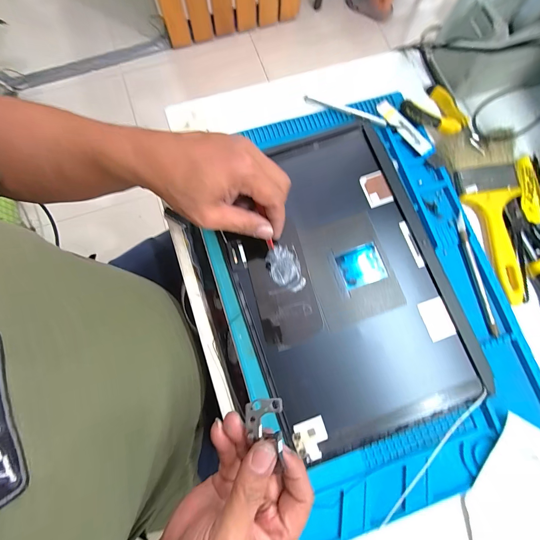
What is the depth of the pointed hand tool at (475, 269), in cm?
35.3
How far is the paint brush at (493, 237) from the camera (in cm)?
35.4
